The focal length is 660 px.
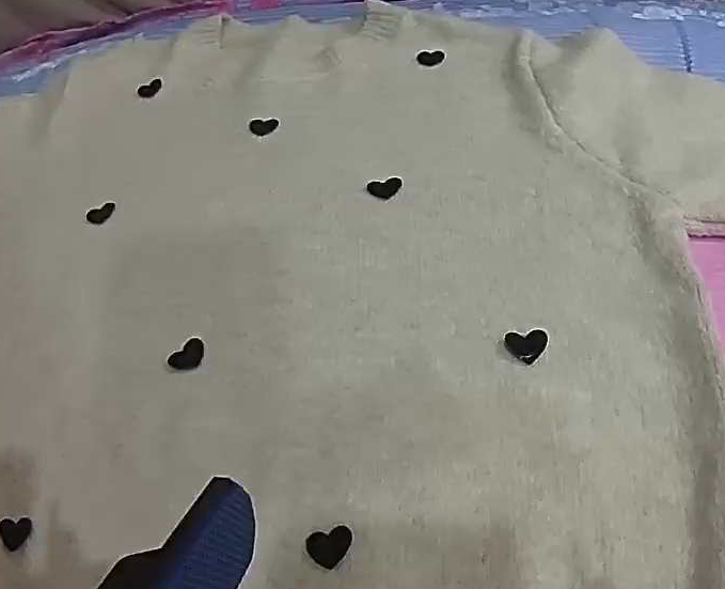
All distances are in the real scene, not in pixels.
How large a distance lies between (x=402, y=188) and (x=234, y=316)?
12.2 cm

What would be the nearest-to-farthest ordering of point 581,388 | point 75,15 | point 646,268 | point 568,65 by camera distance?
point 581,388 < point 646,268 < point 568,65 < point 75,15

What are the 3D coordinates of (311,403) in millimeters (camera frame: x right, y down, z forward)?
(-24, 48, 295)

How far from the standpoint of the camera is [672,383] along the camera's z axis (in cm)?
27.3

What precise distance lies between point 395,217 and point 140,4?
45.7cm

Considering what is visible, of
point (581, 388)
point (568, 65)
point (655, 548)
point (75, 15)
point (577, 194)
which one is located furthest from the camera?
point (75, 15)

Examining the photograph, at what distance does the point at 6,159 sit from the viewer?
1.504 feet

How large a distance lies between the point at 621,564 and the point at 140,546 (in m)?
0.198

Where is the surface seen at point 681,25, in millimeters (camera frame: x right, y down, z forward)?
(266, -238, 493)

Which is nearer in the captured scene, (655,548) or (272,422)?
(655,548)

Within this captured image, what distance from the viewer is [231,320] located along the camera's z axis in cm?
33.3

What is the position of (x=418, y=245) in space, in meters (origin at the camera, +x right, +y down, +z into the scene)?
(0.029, -0.026, 0.349)

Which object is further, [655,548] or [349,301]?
[349,301]

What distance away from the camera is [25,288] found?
368 mm

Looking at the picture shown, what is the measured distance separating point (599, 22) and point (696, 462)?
0.390 metres

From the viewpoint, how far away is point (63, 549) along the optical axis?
0.259m

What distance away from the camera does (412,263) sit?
13.46 inches

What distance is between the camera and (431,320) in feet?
1.039

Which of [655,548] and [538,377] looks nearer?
[655,548]

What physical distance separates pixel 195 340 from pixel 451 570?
16.8cm

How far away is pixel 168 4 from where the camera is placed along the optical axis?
632 mm

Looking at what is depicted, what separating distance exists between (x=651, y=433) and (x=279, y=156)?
0.905ft

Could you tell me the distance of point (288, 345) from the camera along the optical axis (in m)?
0.317
